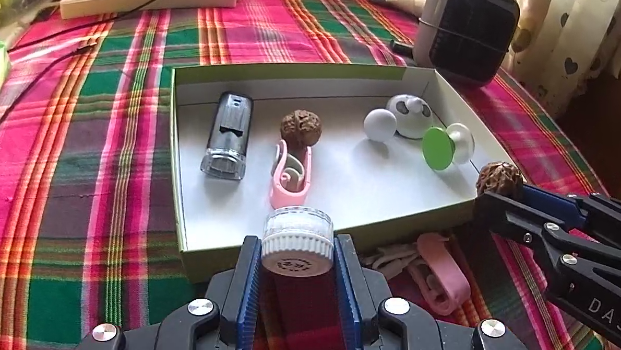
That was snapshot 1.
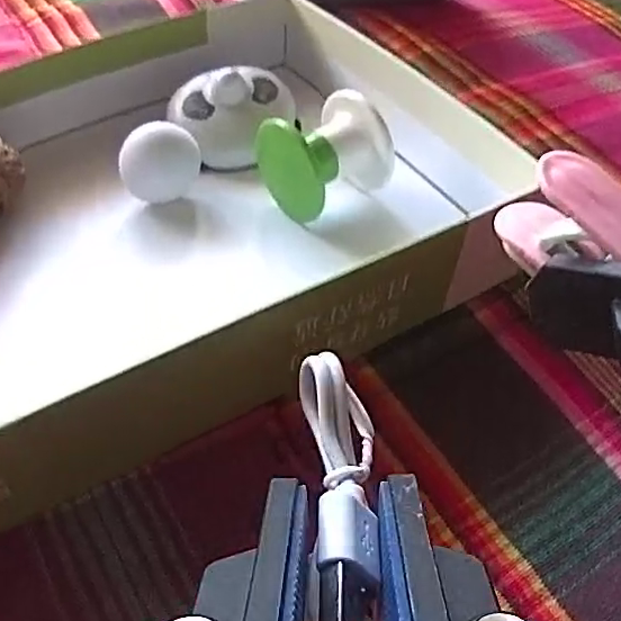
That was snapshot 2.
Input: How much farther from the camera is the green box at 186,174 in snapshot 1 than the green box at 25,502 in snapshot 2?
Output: 0.06 m.
